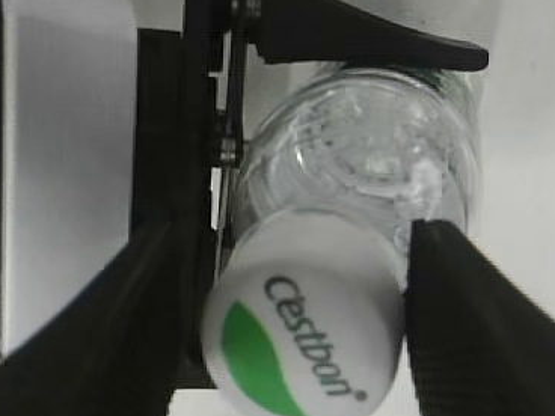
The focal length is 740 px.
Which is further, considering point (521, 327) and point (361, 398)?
point (361, 398)

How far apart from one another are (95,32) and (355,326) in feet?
0.212

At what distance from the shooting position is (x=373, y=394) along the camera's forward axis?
11.2 centimetres

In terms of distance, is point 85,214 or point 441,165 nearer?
point 85,214

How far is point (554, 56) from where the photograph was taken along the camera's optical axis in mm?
255

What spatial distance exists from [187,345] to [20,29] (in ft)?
0.453

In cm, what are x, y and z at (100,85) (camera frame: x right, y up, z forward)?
(-3.0, 2.1, 12.7)

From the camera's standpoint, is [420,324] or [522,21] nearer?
[420,324]

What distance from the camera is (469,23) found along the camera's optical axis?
0.257m

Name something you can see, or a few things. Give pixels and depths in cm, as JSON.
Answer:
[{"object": "cap", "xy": [300, 350], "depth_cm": 11.1}]

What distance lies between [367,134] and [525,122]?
12.0 cm

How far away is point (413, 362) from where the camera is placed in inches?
4.57

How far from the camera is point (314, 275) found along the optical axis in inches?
4.24

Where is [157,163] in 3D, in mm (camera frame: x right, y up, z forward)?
(-30, 11, 189)

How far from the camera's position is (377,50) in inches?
7.83

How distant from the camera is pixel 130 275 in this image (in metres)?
0.100

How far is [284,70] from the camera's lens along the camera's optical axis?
279mm

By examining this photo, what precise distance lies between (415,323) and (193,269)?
11.7 centimetres
